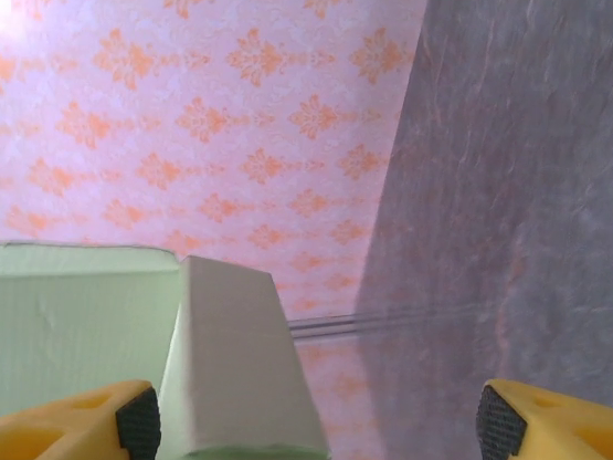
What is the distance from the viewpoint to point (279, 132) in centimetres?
50.3

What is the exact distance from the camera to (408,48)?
0.44 meters

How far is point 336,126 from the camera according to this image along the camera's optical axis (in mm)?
506

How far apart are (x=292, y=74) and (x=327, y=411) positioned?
1.960ft

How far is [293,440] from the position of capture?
12.4cm

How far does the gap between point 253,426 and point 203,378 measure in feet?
0.07

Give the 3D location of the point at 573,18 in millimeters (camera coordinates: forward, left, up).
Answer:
(222, -139, 110)

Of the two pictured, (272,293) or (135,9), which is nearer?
(272,293)

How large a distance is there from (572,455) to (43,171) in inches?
22.49

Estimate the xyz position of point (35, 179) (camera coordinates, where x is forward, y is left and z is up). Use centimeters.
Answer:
(51.3, 31.9, 5.9)

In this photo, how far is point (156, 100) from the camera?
45.2 centimetres

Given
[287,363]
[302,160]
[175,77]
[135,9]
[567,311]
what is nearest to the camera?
[287,363]

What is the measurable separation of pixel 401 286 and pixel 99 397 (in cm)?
47.8

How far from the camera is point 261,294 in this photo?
19.3cm

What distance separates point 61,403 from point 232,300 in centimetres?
10.3

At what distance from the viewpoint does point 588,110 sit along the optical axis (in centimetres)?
21.7

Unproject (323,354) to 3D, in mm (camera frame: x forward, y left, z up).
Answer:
(852, -33, -247)

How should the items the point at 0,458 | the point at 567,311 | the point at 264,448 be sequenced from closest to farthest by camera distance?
the point at 0,458 < the point at 264,448 < the point at 567,311

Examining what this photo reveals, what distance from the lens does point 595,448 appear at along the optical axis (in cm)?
6.8

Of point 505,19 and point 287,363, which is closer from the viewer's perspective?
point 287,363

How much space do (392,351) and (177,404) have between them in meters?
0.50

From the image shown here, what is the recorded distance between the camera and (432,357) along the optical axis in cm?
44.9

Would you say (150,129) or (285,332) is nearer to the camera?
(285,332)
